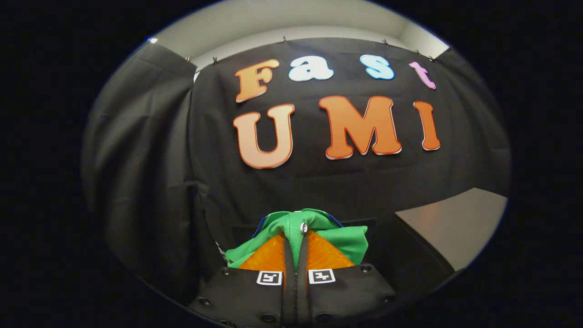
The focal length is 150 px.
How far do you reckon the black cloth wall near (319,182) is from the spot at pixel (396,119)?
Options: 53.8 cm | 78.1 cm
53.8 cm
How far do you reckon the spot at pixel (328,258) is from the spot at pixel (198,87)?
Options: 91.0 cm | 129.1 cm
129.1 cm
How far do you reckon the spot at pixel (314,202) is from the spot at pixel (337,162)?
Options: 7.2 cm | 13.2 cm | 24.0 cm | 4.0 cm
24.0 cm
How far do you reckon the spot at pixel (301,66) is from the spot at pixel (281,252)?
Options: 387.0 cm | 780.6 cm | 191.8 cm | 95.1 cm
95.1 cm
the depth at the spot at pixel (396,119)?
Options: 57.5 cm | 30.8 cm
57.5 cm
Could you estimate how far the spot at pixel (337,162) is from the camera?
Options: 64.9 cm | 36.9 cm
64.9 cm
